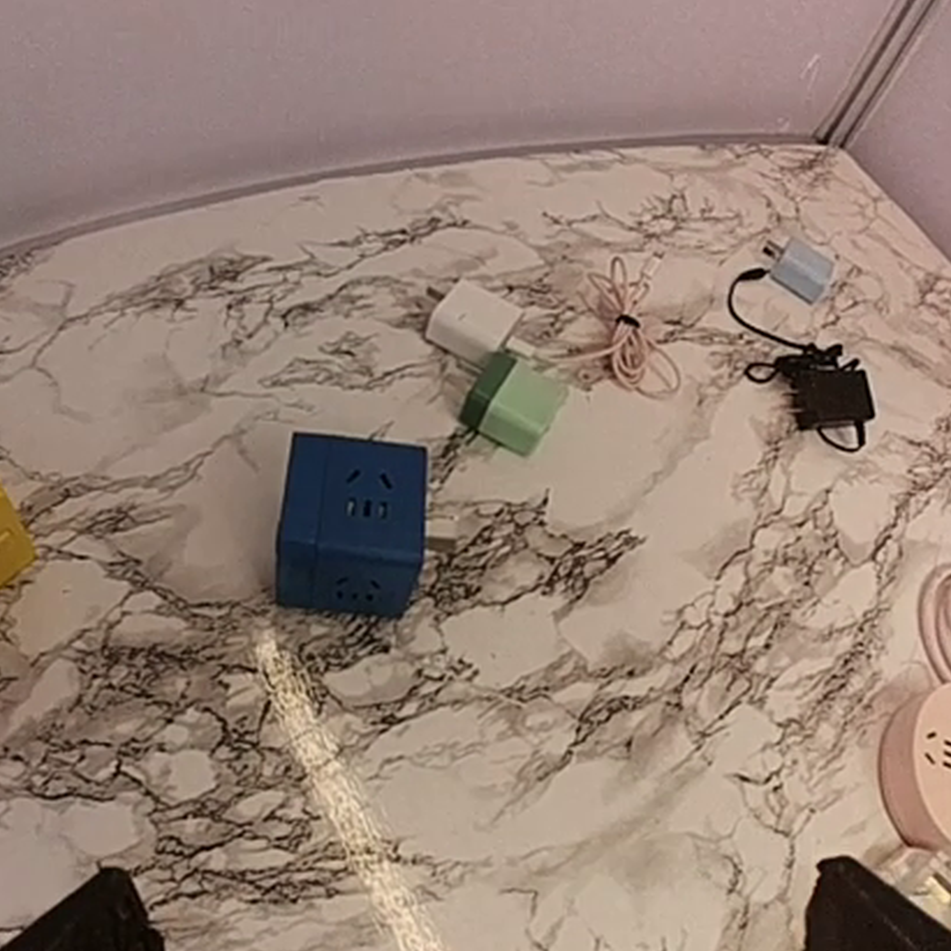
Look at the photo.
- Dragging a cursor across the photo from the left edge to the right edge, which would it pass first, the blue cube socket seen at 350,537 or the green plug adapter seen at 514,403?
= the blue cube socket
- If the image is given a quarter turn counterclockwise, would the green plug adapter seen at 514,403 end up below or above the blue cube socket?
= above
- If this photo were turned upside down, which would then appear lower in it: the white adapter seen at 473,322 or the blue cube socket?
= the white adapter
